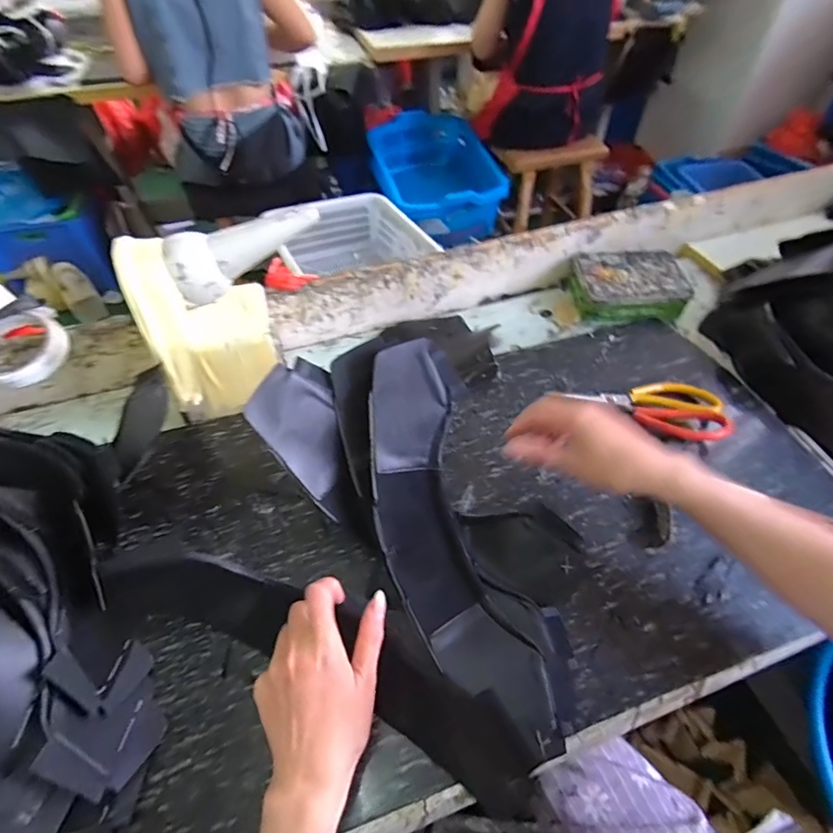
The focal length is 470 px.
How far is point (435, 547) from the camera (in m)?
0.365
